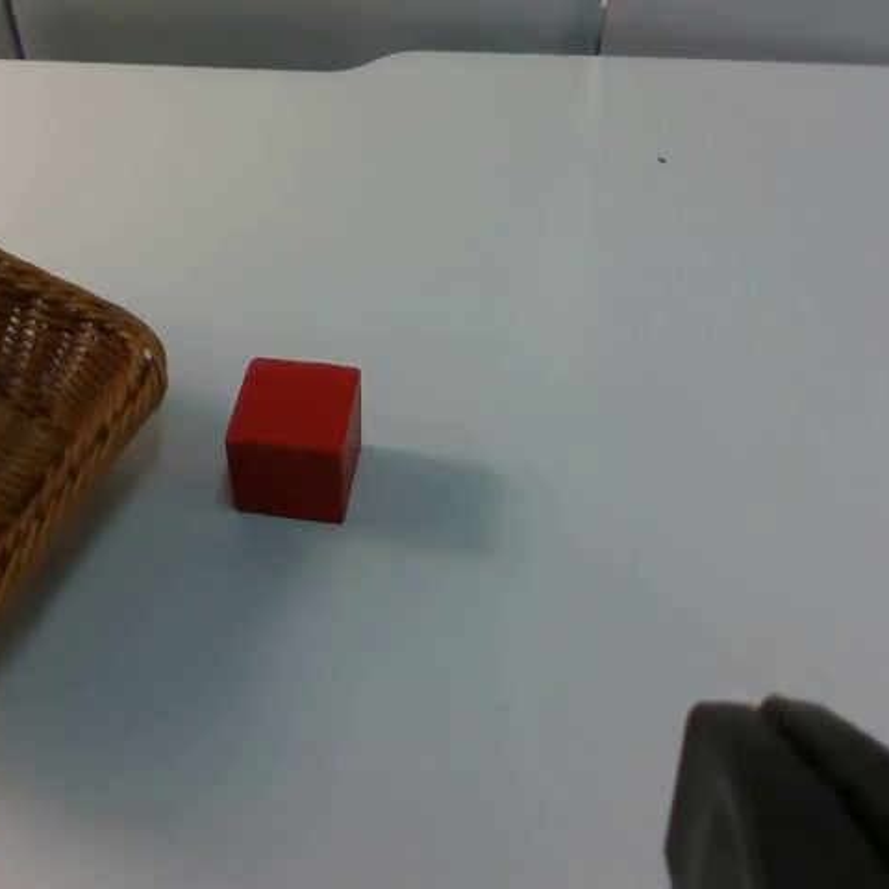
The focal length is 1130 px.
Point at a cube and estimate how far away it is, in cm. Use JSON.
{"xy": [295, 438], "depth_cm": 46.1}
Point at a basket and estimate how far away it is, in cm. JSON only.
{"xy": [17, 538], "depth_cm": 44.1}
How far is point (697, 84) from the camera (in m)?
0.716
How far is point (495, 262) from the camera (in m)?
0.610
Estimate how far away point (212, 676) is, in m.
0.447
